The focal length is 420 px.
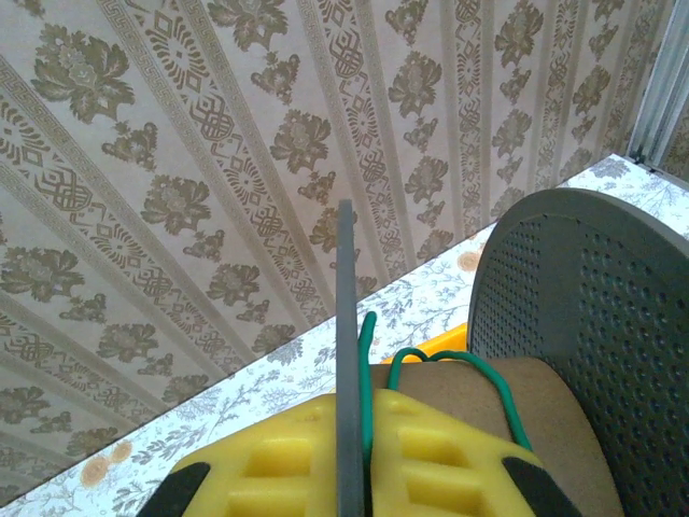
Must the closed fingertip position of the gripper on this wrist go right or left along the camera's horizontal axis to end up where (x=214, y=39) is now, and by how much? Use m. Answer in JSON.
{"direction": "left", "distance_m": 0.111}

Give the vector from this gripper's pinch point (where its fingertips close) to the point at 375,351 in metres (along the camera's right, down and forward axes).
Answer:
(0.036, 0.096, 0.497)

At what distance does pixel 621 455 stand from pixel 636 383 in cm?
2.0

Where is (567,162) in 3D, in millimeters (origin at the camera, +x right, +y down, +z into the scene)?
(360, -159, 683)

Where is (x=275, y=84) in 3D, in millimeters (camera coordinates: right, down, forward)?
(-68, -162, 387)

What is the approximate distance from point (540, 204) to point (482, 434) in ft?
0.266

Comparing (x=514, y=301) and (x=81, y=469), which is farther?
(x=81, y=469)

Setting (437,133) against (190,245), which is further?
(437,133)

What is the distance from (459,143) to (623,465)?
0.495 meters

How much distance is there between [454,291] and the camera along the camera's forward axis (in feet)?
2.046

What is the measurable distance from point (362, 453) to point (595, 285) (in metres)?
0.074

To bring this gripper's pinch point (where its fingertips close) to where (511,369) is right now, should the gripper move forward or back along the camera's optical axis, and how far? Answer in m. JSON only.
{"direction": "forward", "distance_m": 0.036}

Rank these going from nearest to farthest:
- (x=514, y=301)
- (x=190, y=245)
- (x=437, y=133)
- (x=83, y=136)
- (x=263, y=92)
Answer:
(x=514, y=301), (x=83, y=136), (x=263, y=92), (x=190, y=245), (x=437, y=133)

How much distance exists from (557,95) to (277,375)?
1.814 feet

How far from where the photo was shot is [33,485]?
0.574 meters

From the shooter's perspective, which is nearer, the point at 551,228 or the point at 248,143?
the point at 551,228

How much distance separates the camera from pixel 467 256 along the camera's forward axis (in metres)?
0.657

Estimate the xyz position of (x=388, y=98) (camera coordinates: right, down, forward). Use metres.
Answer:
(0.043, -0.173, 0.452)

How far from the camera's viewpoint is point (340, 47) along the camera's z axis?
1.290 feet

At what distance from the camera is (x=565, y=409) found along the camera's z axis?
114 mm

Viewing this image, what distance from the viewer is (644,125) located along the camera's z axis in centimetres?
69.3

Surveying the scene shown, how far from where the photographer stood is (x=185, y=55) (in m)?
0.338

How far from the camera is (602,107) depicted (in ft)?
2.077

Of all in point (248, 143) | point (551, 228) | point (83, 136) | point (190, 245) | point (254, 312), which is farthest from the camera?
point (254, 312)

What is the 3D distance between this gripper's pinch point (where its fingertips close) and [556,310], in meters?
0.069

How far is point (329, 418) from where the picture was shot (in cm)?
7.8

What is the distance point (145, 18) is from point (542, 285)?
1.104ft
